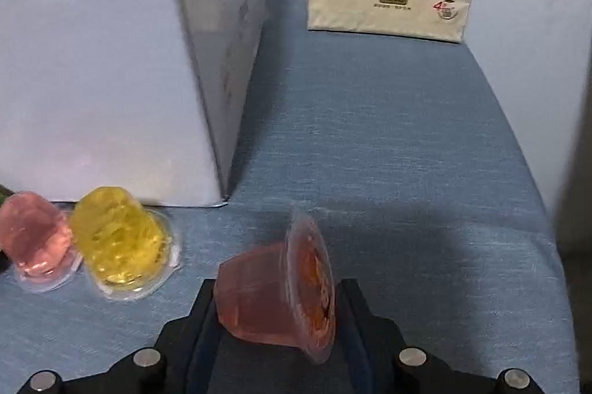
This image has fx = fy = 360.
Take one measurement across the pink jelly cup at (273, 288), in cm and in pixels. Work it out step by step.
Real size ≈ 3.7 cm
Endpoints: (213, 291), (333, 287)
Apparent size = √((333 - 213)² + (291 - 287)²) = 120 px
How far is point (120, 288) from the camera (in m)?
0.135
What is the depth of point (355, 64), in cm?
23.5
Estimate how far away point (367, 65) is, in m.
0.234
